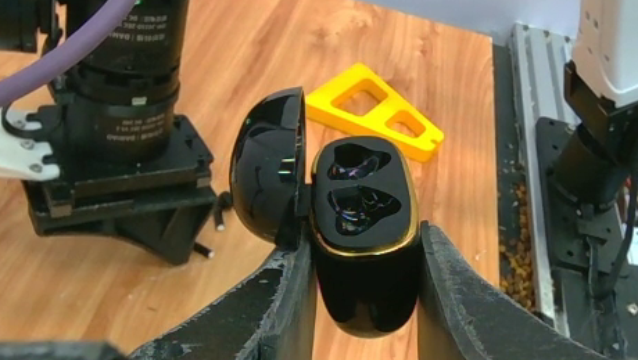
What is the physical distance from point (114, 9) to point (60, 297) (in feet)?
0.77

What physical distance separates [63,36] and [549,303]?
0.39 meters

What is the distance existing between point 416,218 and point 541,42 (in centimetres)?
71.0

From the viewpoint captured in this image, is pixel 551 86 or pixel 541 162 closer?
pixel 541 162

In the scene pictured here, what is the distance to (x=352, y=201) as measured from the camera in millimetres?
127

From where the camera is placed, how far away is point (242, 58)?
0.61 meters

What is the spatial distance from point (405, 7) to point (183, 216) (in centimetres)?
52.1

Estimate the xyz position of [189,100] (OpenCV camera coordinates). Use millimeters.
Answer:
(-116, -72, 554)

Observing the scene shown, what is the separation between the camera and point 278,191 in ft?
0.39

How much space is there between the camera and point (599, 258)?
489 mm

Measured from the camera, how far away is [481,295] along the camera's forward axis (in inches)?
3.84

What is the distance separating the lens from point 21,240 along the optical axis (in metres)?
0.43

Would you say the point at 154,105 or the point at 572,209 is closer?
the point at 154,105

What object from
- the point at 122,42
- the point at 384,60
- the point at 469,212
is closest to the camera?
the point at 122,42

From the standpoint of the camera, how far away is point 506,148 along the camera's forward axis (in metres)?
0.61

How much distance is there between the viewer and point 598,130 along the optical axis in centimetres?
46.1

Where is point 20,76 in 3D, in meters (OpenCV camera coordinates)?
(-0.110, -0.038, 0.230)

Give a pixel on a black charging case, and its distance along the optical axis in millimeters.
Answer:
(368, 244), 117 millimeters
